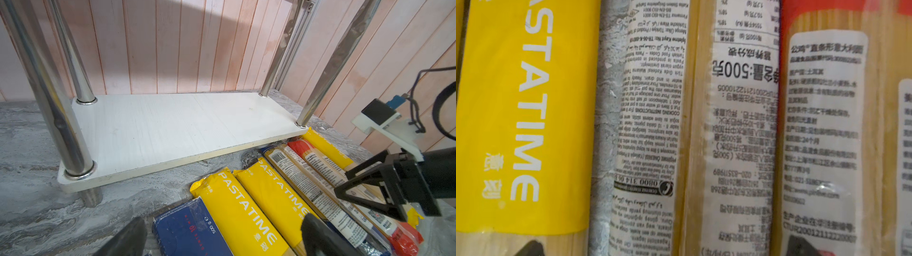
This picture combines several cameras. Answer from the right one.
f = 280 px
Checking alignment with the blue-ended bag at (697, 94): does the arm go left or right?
right
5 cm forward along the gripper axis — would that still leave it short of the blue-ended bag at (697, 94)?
Yep.
